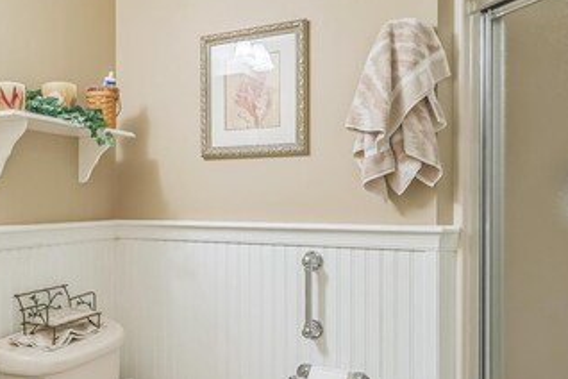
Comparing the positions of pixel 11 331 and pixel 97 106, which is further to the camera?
pixel 97 106

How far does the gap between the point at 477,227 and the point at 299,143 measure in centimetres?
63

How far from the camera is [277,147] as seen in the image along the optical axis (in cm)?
191

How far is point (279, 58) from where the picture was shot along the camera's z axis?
1.91 metres

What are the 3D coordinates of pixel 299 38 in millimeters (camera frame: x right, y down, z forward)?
(38, -534, 1888)

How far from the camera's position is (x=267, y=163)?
1.92 meters

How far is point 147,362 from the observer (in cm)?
202

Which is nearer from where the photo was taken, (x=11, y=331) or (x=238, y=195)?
(x=11, y=331)

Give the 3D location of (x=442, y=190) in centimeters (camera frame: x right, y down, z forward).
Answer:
(48, 1, 177)

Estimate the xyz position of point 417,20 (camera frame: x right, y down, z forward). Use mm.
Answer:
(391, -520, 1727)

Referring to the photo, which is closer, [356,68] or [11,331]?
[11,331]

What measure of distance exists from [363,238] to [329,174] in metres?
0.25

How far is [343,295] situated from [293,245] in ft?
0.78

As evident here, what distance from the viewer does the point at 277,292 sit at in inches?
73.2

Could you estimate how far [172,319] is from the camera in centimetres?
200

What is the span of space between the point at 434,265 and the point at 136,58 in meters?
1.40

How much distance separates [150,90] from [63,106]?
20.5 inches

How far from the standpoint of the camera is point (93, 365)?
1.48m

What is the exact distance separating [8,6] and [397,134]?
1.33 metres

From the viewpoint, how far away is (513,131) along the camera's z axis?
5.71 ft

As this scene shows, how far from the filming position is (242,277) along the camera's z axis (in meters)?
1.91
